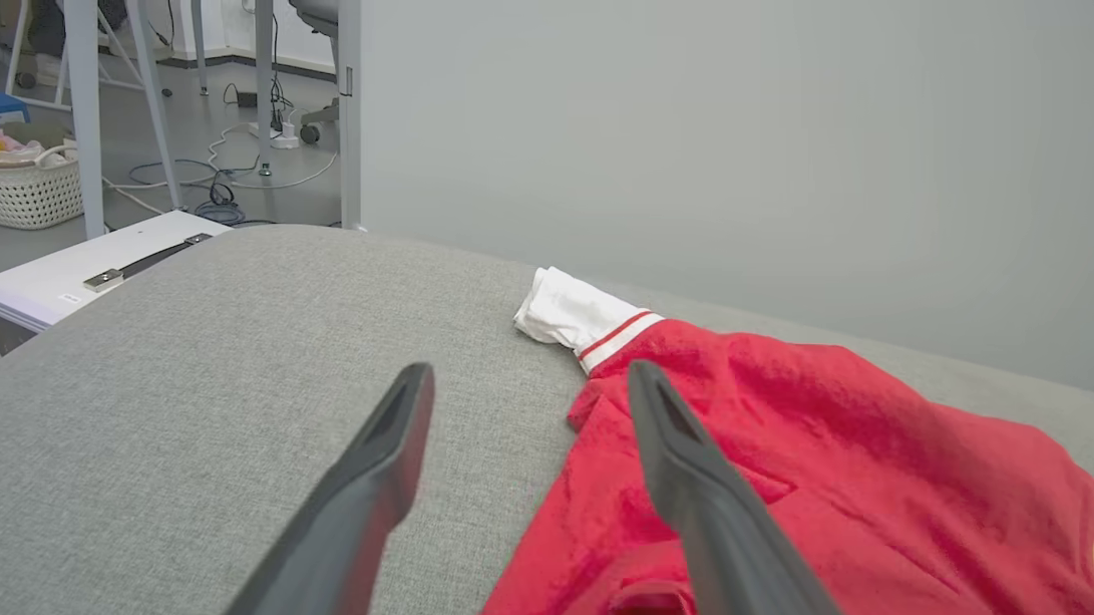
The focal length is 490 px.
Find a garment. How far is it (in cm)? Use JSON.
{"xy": [967, 543], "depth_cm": 23.4}
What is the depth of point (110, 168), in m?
1.35
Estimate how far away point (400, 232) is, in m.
0.73
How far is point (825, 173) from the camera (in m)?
0.59
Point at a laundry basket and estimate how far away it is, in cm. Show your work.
Position in the image: (22, 197)
Opposite edges: (3, 167), (15, 227)
Span in the image = √((15 − 3)² + (227 − 167)²) = 61 px
Real span ≈ 12.2 cm
Distance = focal length × real span / span in the image = 490 × 12.2 / 61 = 98.0 cm
